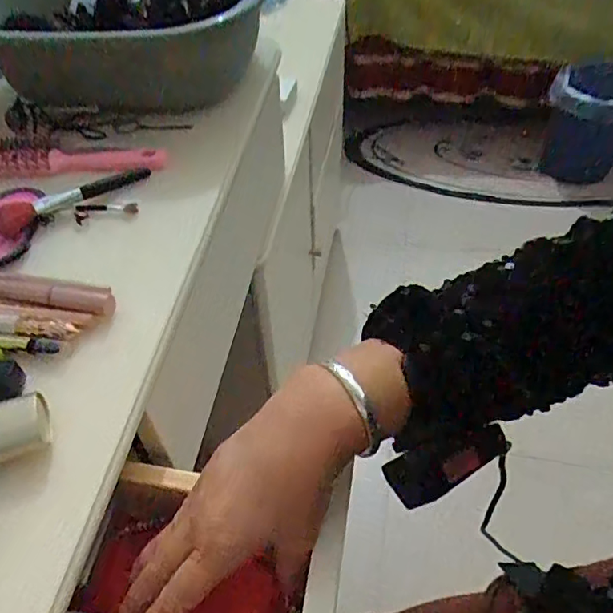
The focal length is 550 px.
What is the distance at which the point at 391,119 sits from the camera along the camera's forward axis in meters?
1.700

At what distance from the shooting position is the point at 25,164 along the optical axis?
485 millimetres

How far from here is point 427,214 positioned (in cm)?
134.6

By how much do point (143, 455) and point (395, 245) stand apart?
1.044 meters

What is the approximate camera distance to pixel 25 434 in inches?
12.21

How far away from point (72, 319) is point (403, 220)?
108.8 centimetres

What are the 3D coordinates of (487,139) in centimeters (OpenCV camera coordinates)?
(56.5, -52.1, 180.3)

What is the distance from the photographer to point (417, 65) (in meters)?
1.690

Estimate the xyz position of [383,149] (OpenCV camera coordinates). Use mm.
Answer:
(228, -470, 1701)

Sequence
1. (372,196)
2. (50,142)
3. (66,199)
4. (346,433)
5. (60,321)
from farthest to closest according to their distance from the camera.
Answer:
(372,196) → (50,142) → (66,199) → (60,321) → (346,433)

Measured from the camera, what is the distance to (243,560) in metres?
0.299

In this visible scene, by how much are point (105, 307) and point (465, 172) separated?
57.27 inches

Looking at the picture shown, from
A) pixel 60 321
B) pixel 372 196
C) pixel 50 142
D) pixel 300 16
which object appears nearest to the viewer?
pixel 60 321

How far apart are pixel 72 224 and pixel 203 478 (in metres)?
0.244

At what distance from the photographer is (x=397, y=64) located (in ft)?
5.305

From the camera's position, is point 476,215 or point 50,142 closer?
point 50,142

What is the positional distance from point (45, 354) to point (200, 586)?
179 mm

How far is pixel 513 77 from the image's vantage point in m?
1.860

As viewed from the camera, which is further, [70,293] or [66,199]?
[66,199]

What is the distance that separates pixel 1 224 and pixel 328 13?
0.746 meters

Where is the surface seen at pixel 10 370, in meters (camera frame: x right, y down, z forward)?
(-0.191, 0.042, 0.344)

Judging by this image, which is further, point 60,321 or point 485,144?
point 485,144

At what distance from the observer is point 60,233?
441mm
